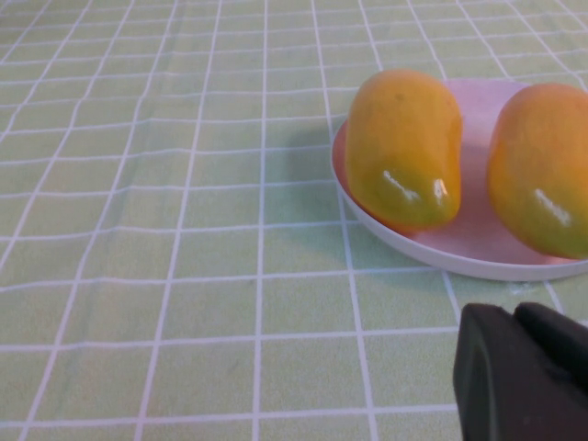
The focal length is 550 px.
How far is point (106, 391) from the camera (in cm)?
24.6
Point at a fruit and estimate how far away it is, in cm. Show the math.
Position in the image: (405, 124)
Edge pixels: (345, 149), (459, 152)
Span in pixels = √((459 − 345)² + (152 − 149)²) = 114 px
Real span ≈ 5.9 cm
Distance = focal length × real span ÷ span in pixels = 550 × 5.9 ÷ 114 = 28.5 cm
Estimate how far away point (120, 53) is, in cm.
50.3
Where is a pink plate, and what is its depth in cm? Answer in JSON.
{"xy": [474, 247], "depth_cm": 29.4}
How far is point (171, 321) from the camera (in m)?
0.27
